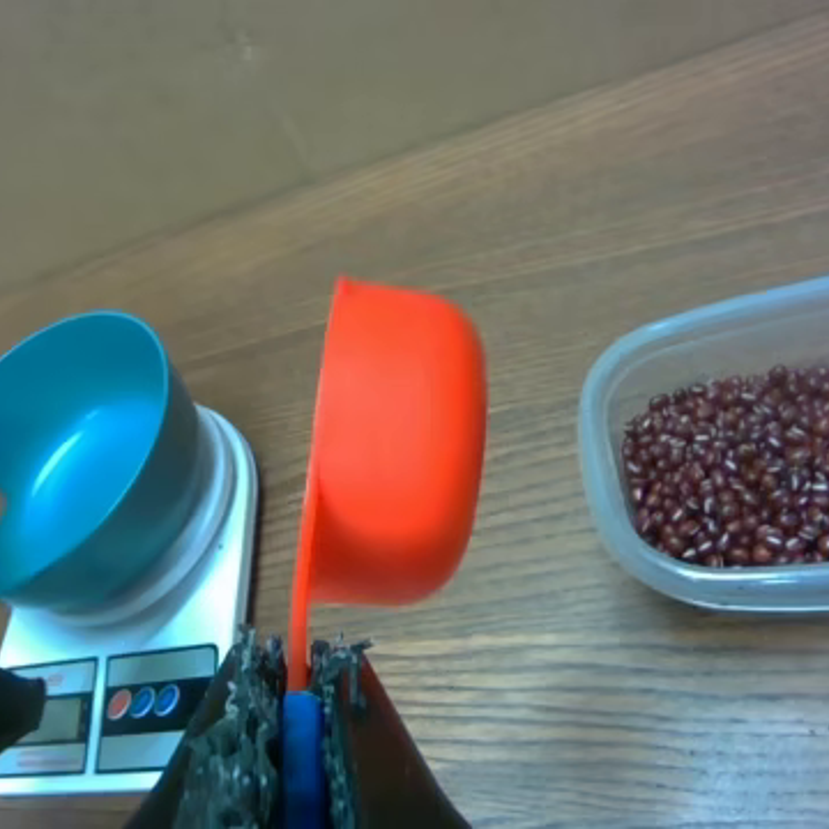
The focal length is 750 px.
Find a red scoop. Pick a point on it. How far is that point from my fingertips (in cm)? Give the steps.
Where the fingertips would meet: pixel (317, 685), depth ≈ 9.5 cm
Red scoop: pixel (394, 438), depth ≈ 10.7 cm
Forward = object depth - fingertip depth = 10.7 - 9.5 = 1.2 cm
Right of the fingertips ≈ 1.1 cm
Down from the fingertips ≈ -3.1 cm
Straight-line distance = √(forward² + right² + down²) = √(1.2² + 1.1² + (-3.1)²) = 3.5 cm
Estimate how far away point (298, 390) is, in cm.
46.7
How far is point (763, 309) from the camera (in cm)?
28.4
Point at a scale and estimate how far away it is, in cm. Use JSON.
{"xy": [153, 668], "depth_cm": 37.2}
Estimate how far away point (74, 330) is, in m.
0.426
